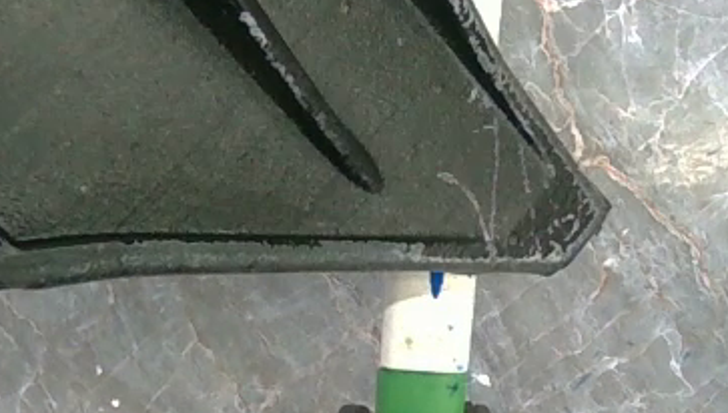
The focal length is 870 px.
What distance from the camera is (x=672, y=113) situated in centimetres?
26.2

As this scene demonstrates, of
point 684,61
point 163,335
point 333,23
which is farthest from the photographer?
point 163,335

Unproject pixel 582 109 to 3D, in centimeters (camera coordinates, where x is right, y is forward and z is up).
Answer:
(6.7, 26.6, 2.9)

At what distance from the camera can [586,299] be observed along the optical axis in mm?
279

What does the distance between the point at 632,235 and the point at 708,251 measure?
25 millimetres

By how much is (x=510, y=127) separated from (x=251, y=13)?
0.040 meters

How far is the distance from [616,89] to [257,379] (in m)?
0.154

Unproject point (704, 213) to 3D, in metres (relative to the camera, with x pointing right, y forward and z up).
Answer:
(0.107, 0.267, -0.002)

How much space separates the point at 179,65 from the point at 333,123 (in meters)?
0.018

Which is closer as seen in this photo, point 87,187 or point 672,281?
point 87,187

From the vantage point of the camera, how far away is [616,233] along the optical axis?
0.894 feet

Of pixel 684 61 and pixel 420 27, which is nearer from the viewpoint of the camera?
pixel 420 27

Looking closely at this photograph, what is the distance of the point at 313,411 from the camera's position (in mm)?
302

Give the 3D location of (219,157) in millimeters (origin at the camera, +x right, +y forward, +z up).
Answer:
(-16, 99, 5)

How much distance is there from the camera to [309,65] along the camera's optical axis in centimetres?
10.2

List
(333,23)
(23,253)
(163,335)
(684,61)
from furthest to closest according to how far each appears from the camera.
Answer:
(163,335), (684,61), (333,23), (23,253)

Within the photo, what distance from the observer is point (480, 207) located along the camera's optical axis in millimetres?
117

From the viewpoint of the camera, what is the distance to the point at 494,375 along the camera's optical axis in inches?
11.39

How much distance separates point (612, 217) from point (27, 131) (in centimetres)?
21.5

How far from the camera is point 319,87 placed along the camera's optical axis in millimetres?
103

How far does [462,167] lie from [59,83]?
5.0 cm

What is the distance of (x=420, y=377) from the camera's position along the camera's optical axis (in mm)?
118

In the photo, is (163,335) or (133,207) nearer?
(133,207)
